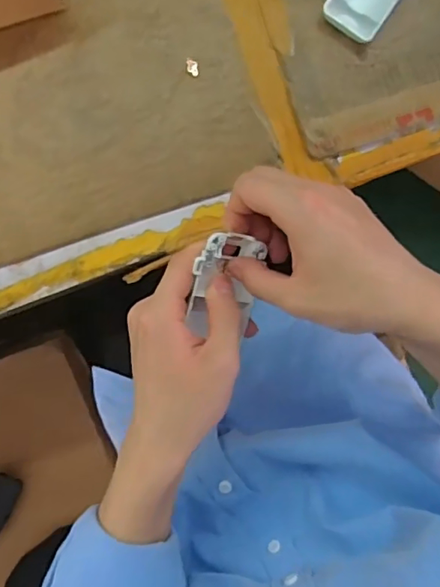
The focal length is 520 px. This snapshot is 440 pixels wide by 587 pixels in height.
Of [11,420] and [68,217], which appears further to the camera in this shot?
[11,420]

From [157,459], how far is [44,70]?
30.9 cm

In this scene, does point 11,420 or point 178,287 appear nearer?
point 178,287

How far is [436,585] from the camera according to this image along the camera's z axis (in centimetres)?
29.4

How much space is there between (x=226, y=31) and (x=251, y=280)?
0.705ft

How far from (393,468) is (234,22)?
37.4 cm

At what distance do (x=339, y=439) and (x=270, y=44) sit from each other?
0.320 m

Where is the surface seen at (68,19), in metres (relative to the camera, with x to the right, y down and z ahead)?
(-0.119, -0.216, 0.411)

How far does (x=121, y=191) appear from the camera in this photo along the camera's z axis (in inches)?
16.45

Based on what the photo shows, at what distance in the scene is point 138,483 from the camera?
31.8 centimetres

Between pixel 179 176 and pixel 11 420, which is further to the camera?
pixel 11 420

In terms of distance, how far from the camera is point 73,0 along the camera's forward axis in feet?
1.343

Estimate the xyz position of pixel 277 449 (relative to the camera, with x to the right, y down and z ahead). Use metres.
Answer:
(0.048, 0.128, 0.432)

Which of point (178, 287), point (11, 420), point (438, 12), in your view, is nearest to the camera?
point (178, 287)

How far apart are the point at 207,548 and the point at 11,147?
370 mm

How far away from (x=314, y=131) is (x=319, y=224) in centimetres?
15.9

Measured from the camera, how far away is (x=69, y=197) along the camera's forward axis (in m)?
0.420

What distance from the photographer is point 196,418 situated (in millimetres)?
319

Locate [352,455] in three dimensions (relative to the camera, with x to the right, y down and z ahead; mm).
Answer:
(107, 130, 421)

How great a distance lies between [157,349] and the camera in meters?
0.312

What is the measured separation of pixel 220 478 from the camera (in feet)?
1.422

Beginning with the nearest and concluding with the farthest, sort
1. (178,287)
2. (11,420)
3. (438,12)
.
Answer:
1. (178,287)
2. (438,12)
3. (11,420)

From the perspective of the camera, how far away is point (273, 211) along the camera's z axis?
0.959ft
